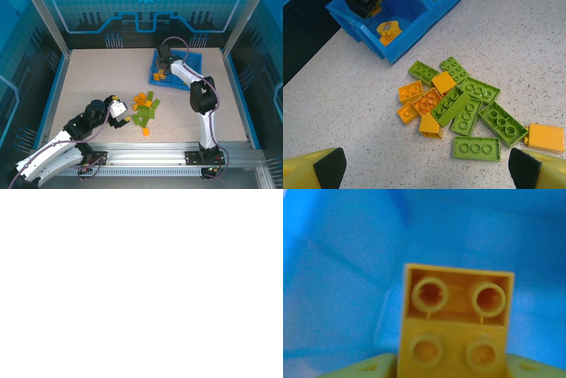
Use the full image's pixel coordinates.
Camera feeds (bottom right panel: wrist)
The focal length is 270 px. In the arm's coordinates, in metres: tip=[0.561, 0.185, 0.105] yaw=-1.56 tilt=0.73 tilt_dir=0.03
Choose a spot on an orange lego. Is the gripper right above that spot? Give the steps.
Orange lego: pixel (455, 334)
Going straight down, the gripper lands at: (447, 367)
Gap right in the image ≈ 0.003 m
Gap up in the image ≈ 0.010 m
Image right, in the arm's axes = (cos(yaw), sin(yaw)) = (cos(-1.56), sin(-1.56)) = (0.011, -1.000)
Image up, in the arm's axes = (-sin(yaw), cos(yaw)) = (1.000, 0.011)
Move = gap right × image right + gap up × image up = 0.003 × (0.011, -1.000) + 0.010 × (1.000, 0.011) = (0.010, -0.003) m
Target = tip + move = (0.561, 0.185) + (0.010, -0.003) = (0.571, 0.182) m
Distance to move = √(0.010² + (-0.003)²) = 0.010 m
Lined up (within 0.02 m)? 0.010 < 0.02, so yes
